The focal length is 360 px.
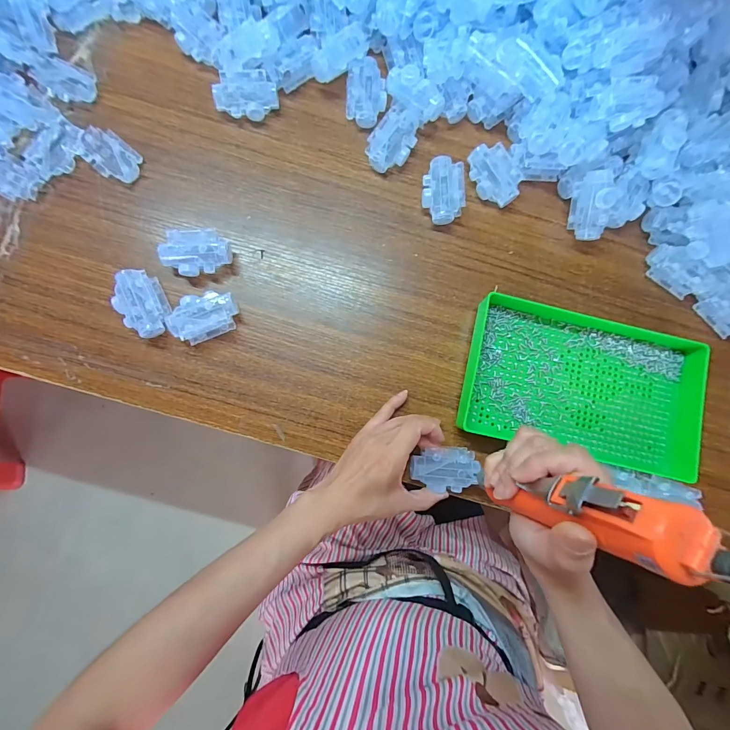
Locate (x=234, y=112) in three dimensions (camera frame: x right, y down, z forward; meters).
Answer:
(-0.147, -0.285, 0.402)

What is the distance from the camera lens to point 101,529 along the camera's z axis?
1.037 meters

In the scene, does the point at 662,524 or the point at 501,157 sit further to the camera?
the point at 501,157

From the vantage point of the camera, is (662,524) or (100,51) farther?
(100,51)

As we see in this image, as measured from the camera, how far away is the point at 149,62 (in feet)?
1.354

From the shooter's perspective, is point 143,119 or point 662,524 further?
point 143,119

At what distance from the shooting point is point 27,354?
36.9cm

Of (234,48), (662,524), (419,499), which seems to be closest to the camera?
(662,524)

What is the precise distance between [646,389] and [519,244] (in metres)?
0.215

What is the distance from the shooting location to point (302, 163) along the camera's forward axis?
415mm

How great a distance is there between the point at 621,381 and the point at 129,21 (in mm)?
697

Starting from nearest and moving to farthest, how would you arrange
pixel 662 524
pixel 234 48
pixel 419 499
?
pixel 662 524, pixel 419 499, pixel 234 48

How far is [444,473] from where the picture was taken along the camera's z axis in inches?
14.11

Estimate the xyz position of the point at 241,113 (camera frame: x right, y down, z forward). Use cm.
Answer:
(-13.9, -28.4, 40.3)

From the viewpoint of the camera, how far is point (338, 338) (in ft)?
1.304

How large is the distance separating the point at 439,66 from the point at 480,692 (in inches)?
22.42

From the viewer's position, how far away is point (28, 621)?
975 millimetres

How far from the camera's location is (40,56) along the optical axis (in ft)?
1.294

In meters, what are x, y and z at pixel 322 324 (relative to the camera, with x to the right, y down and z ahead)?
(-0.048, -0.045, 0.397)

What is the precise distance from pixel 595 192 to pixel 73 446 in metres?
1.270

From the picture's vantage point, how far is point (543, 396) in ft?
1.265

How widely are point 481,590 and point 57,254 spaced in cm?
62.4

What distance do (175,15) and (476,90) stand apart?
349 mm
